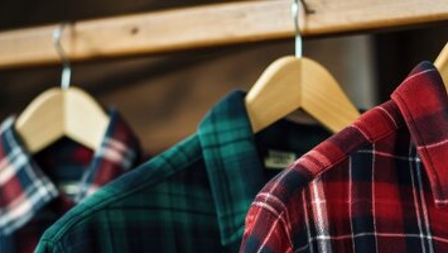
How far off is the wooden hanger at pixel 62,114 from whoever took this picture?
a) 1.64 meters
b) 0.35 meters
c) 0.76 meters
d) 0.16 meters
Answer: a) 1.64 meters
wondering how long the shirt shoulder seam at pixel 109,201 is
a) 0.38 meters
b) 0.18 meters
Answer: b) 0.18 meters
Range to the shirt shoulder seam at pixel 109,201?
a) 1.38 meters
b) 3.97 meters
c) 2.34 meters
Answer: a) 1.38 meters
